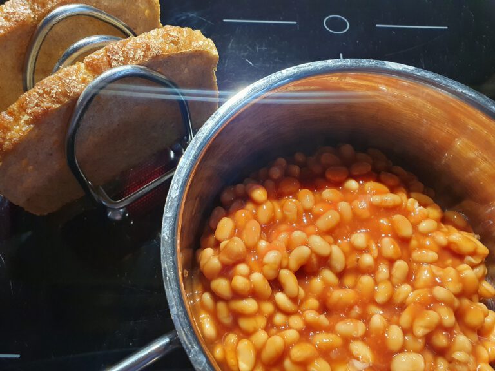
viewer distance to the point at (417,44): 19.8 inches
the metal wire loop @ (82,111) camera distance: 14.6 inches
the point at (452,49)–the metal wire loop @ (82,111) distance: 11.1 inches
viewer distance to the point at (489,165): 14.6 inches
